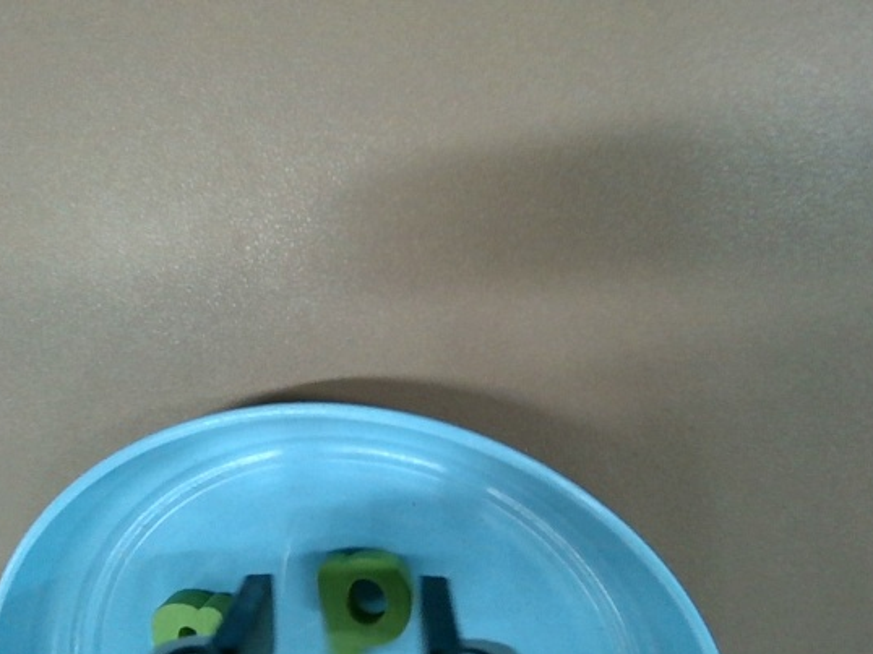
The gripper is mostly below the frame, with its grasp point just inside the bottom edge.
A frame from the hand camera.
### pointing at the blue plate located at (227,495): required horizontal and vertical move
(in centimeters)
left 3.2 cm / up 3.5 cm

### How deep is the blue plate located at (227,495) relative to the fingertips, in the gripper's pointing direction (centimeters)?
approx. 0.9 cm

